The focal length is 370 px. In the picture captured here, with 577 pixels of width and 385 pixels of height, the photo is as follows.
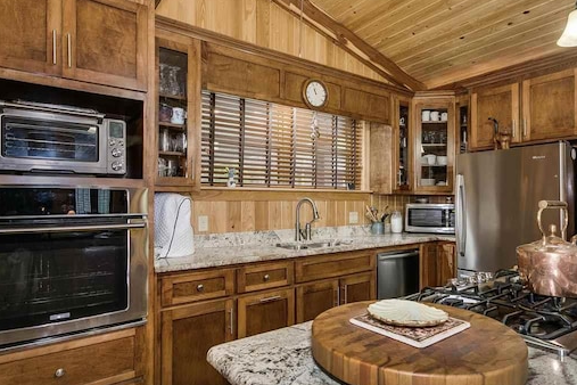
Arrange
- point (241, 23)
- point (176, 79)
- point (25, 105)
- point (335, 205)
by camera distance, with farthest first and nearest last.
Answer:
point (335, 205) → point (241, 23) → point (176, 79) → point (25, 105)

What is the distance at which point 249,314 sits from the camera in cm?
245

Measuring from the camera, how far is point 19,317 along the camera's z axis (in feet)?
5.80

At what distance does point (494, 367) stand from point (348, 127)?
341 centimetres

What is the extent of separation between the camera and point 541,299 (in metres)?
1.13

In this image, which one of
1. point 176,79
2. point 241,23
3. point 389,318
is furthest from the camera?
point 241,23

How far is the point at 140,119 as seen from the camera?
2178 mm

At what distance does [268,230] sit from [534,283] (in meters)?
2.40

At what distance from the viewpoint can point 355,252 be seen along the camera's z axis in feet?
10.0

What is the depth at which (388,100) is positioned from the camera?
12.5 ft

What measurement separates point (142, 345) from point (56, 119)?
4.19 feet

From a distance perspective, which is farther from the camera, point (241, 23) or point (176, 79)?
point (241, 23)

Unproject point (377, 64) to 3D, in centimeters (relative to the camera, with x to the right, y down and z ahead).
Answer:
(96, -138, 398)

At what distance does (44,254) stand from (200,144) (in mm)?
1177

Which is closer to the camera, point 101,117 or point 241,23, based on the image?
point 101,117

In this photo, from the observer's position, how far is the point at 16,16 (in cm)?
181

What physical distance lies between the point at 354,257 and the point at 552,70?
233 centimetres

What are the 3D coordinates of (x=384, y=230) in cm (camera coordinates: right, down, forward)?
(104, 41, 399)

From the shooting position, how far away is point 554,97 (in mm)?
3062

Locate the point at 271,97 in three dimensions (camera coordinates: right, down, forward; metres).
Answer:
(-0.13, -0.76, 3.01)

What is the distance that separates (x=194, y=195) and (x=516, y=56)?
329cm

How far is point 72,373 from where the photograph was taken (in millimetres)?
1867

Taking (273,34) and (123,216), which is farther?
(273,34)
